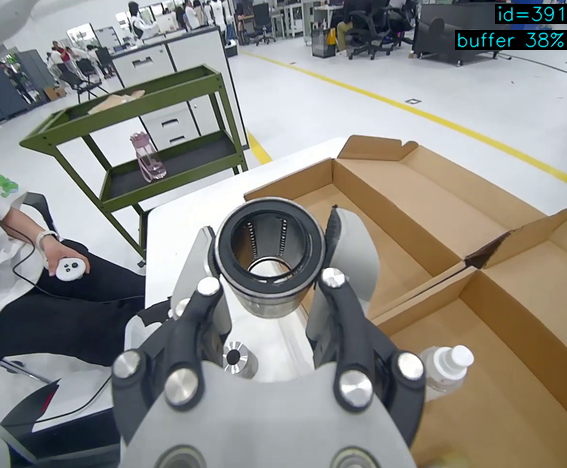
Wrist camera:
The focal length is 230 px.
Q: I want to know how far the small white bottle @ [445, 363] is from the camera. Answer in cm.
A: 18 cm
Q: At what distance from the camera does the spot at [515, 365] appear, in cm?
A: 26 cm
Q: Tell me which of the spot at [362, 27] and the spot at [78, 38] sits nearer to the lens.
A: the spot at [362, 27]
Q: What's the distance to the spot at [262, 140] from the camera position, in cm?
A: 213 cm
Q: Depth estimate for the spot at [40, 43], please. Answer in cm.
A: 382 cm
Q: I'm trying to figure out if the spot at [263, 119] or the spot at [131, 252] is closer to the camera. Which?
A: the spot at [131, 252]
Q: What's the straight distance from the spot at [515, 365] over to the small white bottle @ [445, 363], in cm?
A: 18 cm
